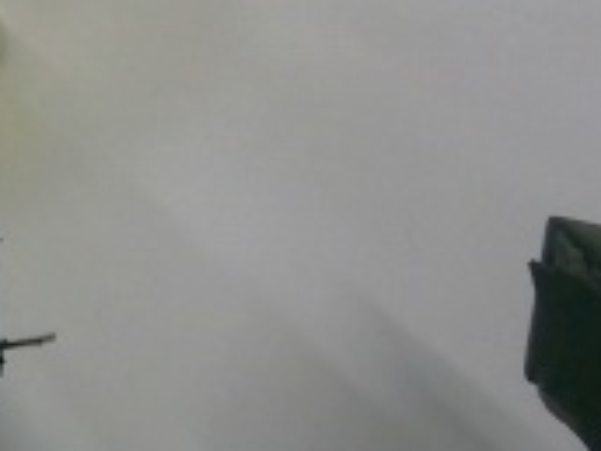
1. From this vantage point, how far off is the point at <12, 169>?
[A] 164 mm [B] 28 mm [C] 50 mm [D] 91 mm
A
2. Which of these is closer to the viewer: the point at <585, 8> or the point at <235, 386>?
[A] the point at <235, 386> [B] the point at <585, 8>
A
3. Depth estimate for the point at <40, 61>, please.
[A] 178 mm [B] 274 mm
A
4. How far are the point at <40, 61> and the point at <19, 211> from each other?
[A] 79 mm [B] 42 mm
B
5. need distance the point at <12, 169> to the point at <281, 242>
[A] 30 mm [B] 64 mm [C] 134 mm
B
